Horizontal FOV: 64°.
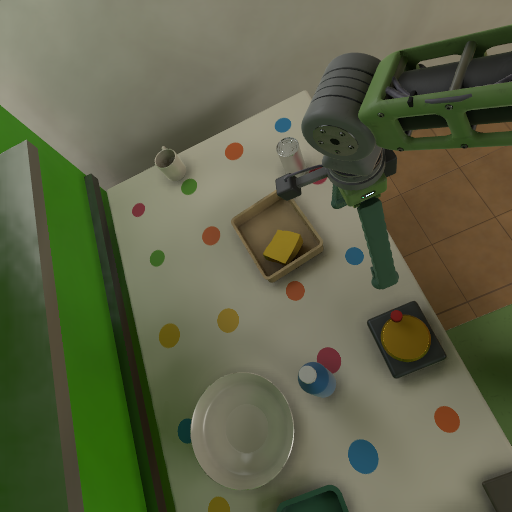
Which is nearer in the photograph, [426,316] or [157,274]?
[426,316]

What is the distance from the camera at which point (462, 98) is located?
0.962 ft

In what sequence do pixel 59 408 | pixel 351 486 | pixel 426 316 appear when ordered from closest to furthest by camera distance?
pixel 59 408, pixel 351 486, pixel 426 316

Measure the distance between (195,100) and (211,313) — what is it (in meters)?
0.867

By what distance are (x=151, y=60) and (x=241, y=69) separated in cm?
33.3

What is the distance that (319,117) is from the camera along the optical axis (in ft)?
1.227

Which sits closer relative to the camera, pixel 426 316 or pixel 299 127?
pixel 426 316

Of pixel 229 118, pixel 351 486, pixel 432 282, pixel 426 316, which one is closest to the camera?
pixel 351 486

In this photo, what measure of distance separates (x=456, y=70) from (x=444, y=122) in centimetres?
3.9

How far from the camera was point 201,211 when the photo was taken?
4.287ft

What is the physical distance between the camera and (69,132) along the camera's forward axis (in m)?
1.510

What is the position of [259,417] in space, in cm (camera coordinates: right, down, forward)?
(0.9, 40.2, 102.3)

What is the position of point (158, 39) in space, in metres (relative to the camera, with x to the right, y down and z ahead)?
(-0.313, -0.696, 1.322)

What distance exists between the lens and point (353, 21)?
1.507m

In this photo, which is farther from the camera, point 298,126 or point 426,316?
point 298,126

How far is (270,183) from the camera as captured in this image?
127.1cm

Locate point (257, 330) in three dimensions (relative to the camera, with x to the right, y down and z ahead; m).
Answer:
(0.004, 0.202, 1.113)

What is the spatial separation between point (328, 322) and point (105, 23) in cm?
108.7

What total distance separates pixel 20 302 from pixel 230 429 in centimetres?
59.8

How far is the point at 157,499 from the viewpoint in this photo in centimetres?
101.8

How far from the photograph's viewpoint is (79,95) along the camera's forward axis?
1.397m

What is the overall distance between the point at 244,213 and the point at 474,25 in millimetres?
1368

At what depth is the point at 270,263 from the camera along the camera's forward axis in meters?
1.168
